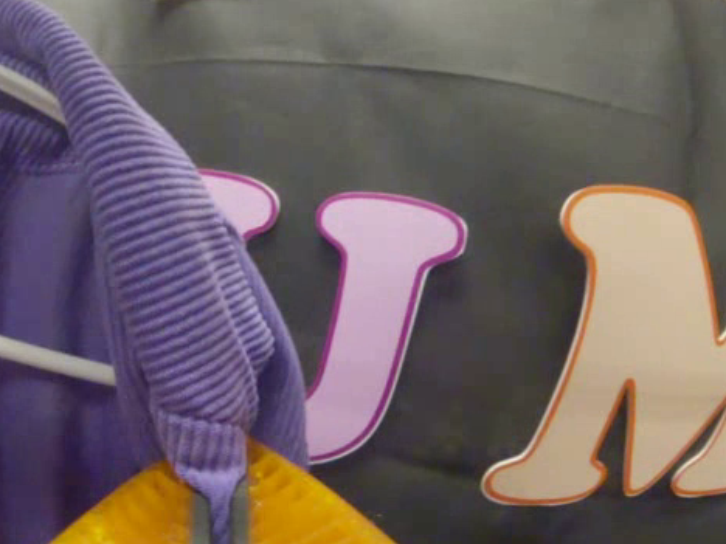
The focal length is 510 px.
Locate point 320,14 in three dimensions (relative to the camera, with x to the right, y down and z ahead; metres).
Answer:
(-0.027, -0.296, 0.445)

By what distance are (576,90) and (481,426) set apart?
0.33 metres

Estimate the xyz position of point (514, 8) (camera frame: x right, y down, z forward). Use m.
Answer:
(0.170, -0.281, 0.413)

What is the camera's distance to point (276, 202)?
0.44 m

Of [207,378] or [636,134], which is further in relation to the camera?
[636,134]

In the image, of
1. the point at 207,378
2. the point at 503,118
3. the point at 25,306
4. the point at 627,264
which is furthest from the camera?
the point at 503,118

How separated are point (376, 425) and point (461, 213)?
211 millimetres

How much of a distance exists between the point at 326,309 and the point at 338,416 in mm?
106

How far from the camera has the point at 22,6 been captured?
10.3 centimetres

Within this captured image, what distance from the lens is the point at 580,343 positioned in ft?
1.21

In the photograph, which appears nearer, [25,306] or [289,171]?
[25,306]

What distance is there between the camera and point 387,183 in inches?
16.55

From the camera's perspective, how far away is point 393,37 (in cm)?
43.0

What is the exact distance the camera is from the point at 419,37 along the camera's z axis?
1.397 feet

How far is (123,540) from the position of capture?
79 millimetres

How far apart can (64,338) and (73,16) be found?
616 millimetres

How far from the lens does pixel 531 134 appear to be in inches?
15.78

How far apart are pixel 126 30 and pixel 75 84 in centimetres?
52.1

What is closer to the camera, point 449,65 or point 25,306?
point 25,306

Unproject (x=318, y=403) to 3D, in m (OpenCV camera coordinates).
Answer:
(-0.033, 0.129, 0.417)

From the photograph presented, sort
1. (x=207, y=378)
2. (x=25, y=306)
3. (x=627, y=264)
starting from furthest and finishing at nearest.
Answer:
(x=627, y=264) → (x=25, y=306) → (x=207, y=378)

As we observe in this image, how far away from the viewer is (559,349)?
0.38 meters

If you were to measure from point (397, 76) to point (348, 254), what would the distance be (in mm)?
191
